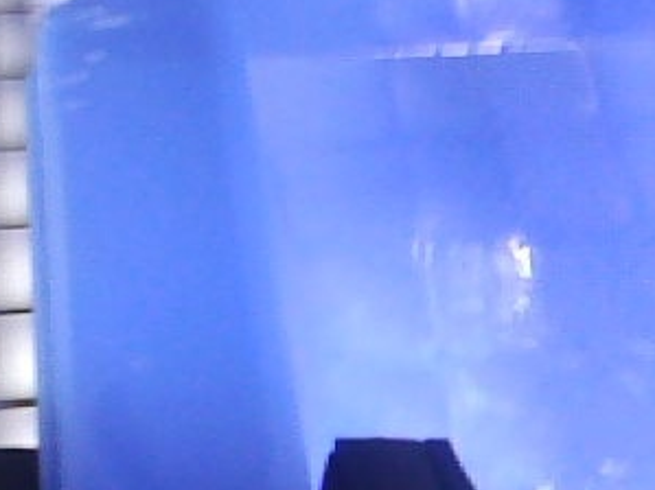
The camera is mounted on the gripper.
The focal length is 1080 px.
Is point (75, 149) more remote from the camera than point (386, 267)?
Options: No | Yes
No
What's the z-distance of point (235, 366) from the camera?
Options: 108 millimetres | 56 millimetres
108 millimetres
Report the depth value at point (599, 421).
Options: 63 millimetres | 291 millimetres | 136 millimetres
291 millimetres
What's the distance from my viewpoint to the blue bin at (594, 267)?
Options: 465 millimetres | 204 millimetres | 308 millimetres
308 millimetres
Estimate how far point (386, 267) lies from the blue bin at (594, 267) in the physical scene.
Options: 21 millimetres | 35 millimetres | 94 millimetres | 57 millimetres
57 millimetres
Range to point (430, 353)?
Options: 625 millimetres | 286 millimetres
286 millimetres
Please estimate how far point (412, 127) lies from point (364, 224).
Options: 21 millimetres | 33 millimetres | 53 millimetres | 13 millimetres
33 millimetres
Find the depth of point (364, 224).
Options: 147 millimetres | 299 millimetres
299 millimetres
